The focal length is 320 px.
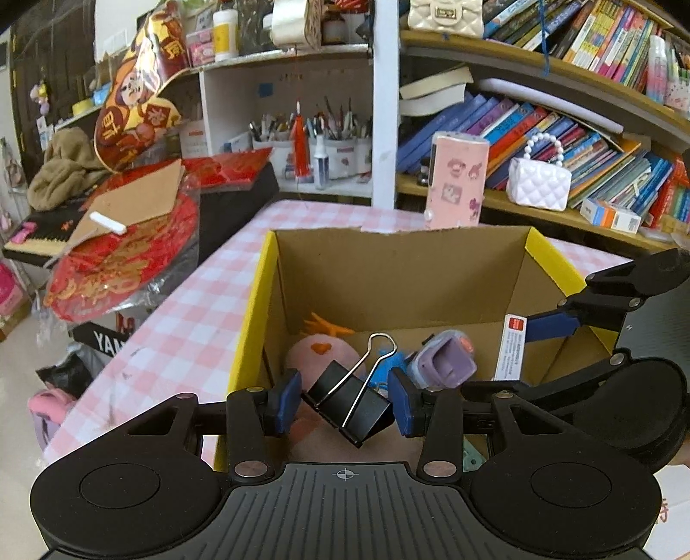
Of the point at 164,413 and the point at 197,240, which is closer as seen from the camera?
the point at 164,413

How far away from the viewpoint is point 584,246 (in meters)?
0.519

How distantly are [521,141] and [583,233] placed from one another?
0.739 feet

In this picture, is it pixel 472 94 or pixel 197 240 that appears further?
pixel 472 94

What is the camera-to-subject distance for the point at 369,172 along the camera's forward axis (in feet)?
2.276

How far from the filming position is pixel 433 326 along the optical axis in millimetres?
318

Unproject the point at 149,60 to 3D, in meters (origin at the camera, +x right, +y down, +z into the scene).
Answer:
(-0.440, -0.527, 0.466)

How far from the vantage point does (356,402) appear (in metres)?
0.137

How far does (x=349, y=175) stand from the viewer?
0.681 meters

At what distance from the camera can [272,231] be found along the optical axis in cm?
24.4

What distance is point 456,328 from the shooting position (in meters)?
0.318

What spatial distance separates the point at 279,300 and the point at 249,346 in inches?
4.25

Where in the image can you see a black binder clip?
(352, 398)

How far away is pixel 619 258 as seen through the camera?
0.456m

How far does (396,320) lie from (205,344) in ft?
0.635

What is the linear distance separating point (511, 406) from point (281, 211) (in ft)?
1.762

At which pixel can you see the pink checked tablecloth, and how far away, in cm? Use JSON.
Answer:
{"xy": [194, 310], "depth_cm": 34.4}

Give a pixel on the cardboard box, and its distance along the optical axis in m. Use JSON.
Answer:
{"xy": [400, 275], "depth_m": 0.275}

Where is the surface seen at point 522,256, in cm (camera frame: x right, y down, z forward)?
(16.4, -3.8, 26.9)

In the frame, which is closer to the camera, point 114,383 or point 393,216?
point 114,383
